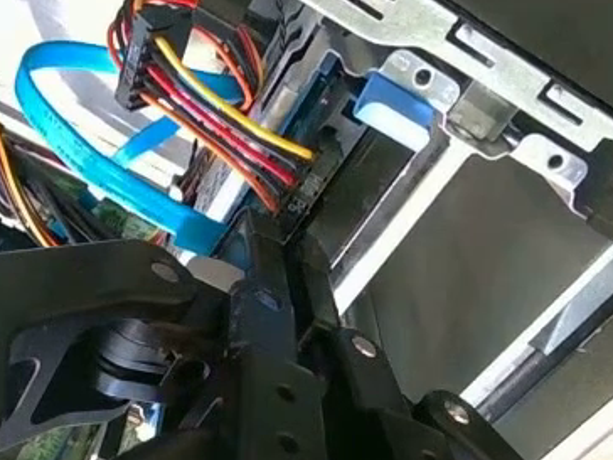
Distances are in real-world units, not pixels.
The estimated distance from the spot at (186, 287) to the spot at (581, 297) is 0.10m.
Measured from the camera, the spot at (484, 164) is 0.28m away.
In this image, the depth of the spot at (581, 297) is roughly 0.16m.
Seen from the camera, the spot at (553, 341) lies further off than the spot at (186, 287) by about 0.05m.
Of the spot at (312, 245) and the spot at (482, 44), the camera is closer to the spot at (482, 44).
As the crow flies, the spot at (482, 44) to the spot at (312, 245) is 0.06m.
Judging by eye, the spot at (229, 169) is 0.17m from the camera.
